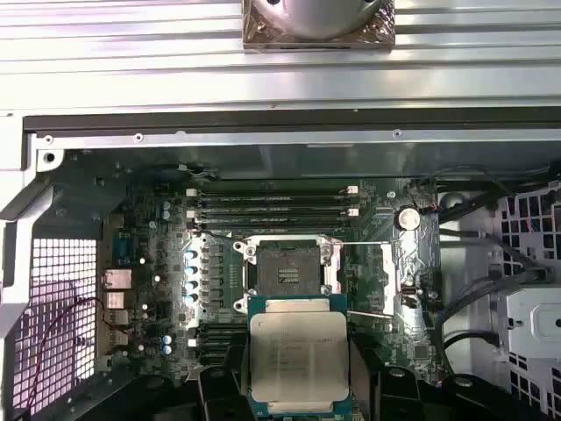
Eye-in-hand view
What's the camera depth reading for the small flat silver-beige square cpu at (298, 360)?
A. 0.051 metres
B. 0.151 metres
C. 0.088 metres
B. 0.151 metres

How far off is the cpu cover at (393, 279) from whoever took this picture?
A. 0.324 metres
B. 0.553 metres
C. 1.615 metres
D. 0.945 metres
A. 0.324 metres

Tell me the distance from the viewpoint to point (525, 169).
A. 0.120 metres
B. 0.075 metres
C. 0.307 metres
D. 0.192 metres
C. 0.307 metres

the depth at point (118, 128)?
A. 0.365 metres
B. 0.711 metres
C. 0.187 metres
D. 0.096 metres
C. 0.187 metres

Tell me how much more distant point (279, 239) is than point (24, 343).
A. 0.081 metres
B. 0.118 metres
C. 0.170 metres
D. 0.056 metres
B. 0.118 metres

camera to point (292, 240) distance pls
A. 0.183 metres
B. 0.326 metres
B. 0.326 metres

